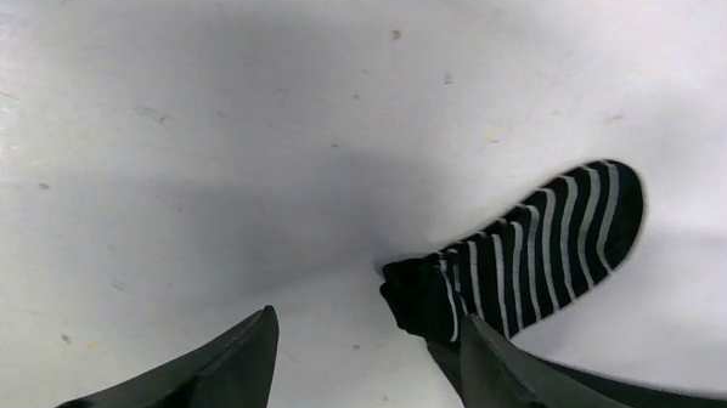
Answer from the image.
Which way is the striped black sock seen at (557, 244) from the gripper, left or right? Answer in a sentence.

To line up with the striped black sock seen at (557, 244), the gripper must shift right.

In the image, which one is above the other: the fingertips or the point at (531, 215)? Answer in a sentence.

In the image, the point at (531, 215) is above the fingertips.

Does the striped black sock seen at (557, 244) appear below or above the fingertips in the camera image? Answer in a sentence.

The striped black sock seen at (557, 244) appears above the fingertips in the camera image.

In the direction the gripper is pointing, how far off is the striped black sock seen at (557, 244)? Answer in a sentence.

Only counting the approach direction, the striped black sock seen at (557, 244) is forward of the fingertip plane by 7.8 centimeters.

